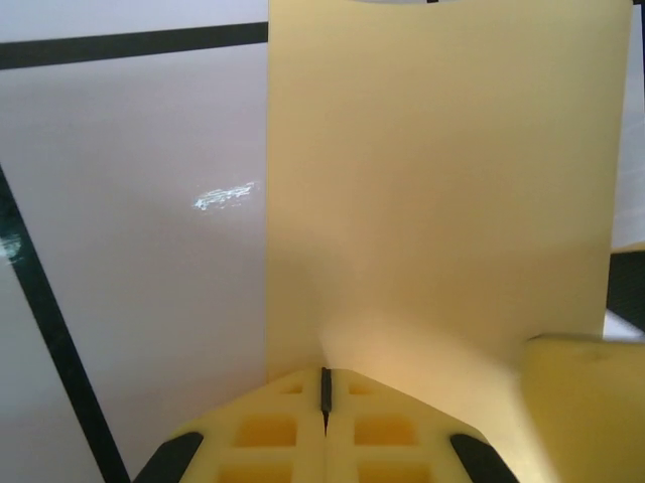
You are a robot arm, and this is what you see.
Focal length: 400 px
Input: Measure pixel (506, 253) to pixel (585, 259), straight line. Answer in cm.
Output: Straight line: 4 centimeters.
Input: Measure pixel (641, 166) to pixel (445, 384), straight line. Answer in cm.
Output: Straight line: 12 centimeters.
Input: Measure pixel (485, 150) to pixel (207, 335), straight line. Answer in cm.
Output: Straight line: 9 centimeters.
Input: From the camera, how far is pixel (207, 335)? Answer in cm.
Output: 8 centimeters.
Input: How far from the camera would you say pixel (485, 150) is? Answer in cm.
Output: I'd estimate 11 centimeters.
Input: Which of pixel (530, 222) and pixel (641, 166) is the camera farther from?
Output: That would be pixel (641, 166).
